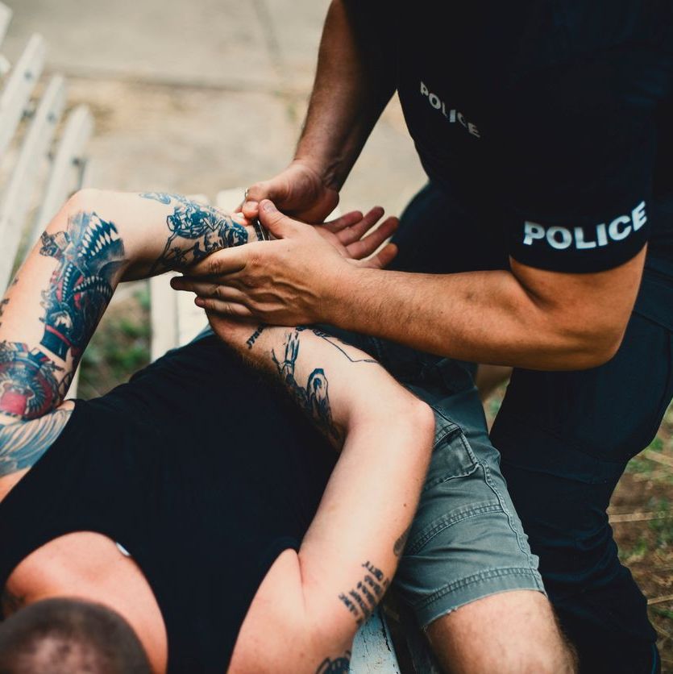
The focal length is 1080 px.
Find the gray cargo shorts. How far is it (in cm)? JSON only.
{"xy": [454, 495], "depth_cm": 117.8}
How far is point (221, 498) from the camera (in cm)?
107.4
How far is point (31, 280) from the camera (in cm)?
110.1
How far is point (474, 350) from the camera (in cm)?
116.0
